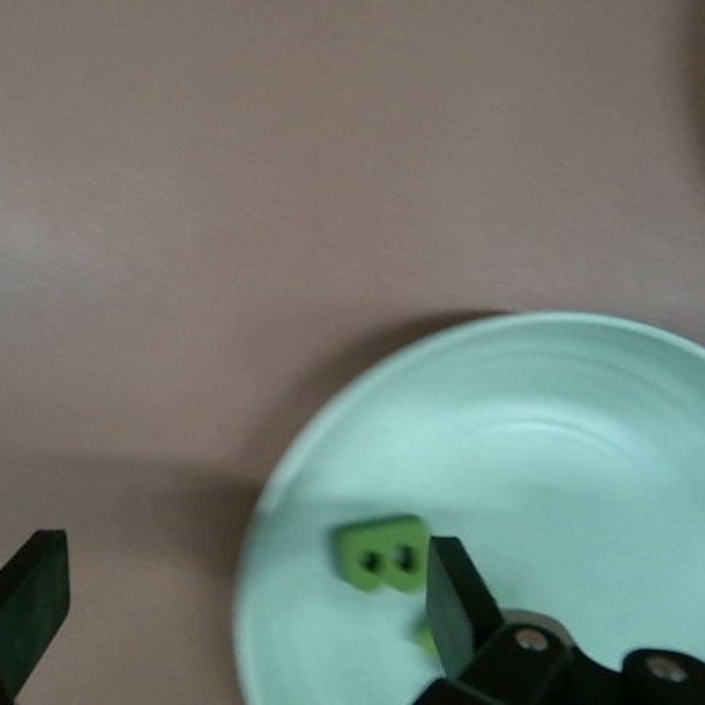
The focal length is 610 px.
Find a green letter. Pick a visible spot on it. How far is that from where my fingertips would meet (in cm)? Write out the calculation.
Where the fingertips would meet: pixel (248, 564), depth ≈ 16.4 cm
Green letter: pixel (382, 554), depth ≈ 20.8 cm
Ahead = object depth - fingertip depth = 20.8 - 16.4 = 4.4 cm
Right of the fingertips ≈ 4.3 cm
Down from the fingertips ≈ 1.3 cm
Straight-line distance = √(ahead² + right² + down²) = √(4.4² + 4.3² + 1.3²) = 6.3 cm
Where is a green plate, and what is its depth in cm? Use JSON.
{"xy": [598, 469], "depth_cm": 21.6}
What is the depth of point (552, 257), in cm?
21.8
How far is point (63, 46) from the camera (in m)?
0.211
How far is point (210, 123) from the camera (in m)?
0.213
